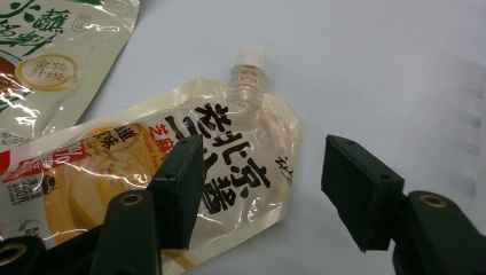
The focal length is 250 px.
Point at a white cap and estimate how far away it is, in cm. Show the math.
Location: (252, 52)
Edges: (239, 54), (264, 57)
Span in the image = sqrt((264 - 239)**2 + (57 - 54)**2) = 25 px
True span ~ 1.8 cm
Depth = focal length * true span / span in the image = 250 * 1.8 / 25 = 18.0 cm
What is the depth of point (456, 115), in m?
0.163
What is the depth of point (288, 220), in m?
0.124
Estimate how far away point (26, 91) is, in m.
0.133
